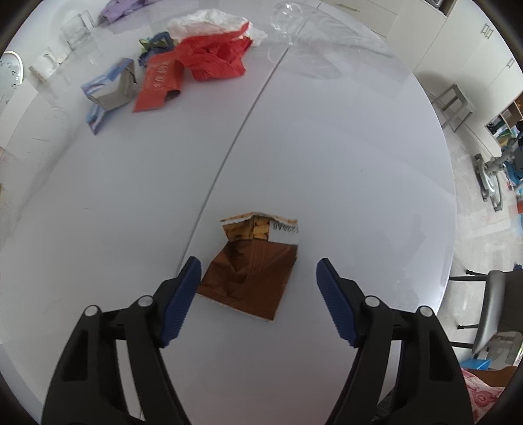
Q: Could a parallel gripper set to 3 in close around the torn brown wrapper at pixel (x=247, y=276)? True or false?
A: true
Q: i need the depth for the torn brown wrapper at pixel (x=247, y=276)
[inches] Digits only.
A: 4
